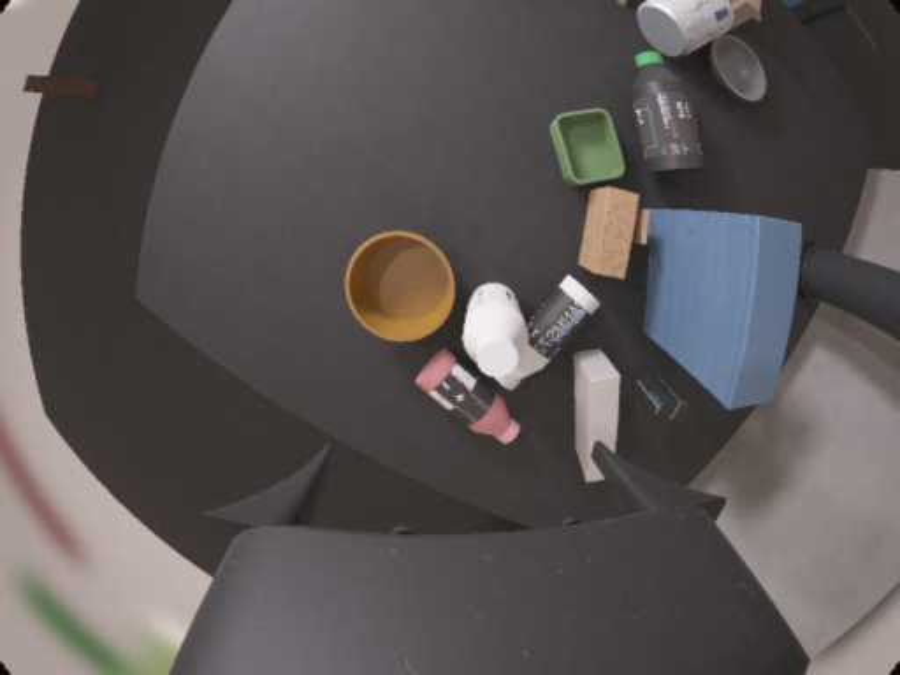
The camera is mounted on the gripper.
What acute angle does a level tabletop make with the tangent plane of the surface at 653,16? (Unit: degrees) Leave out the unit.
89

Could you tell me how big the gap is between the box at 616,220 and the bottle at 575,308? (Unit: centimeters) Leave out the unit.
1.7

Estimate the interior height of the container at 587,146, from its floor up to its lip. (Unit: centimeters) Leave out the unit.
2.3

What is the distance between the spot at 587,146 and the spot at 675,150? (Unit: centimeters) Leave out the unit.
9.5

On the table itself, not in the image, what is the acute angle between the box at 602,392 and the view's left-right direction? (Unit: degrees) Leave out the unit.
79

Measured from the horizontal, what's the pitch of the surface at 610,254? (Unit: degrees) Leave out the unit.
0

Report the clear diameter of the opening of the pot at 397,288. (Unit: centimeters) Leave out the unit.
10.4

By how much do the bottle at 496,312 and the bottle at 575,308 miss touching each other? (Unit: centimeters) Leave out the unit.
0.8

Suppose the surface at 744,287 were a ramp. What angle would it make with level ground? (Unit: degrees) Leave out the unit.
89

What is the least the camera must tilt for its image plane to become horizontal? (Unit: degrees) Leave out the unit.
21

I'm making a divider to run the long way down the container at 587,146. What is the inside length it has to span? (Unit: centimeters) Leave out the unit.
6.9

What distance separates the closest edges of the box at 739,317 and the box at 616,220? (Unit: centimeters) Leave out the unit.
4.2

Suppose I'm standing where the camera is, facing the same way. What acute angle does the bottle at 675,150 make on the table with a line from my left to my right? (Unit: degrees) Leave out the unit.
78

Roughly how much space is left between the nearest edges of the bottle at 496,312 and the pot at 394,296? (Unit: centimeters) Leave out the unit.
1.7

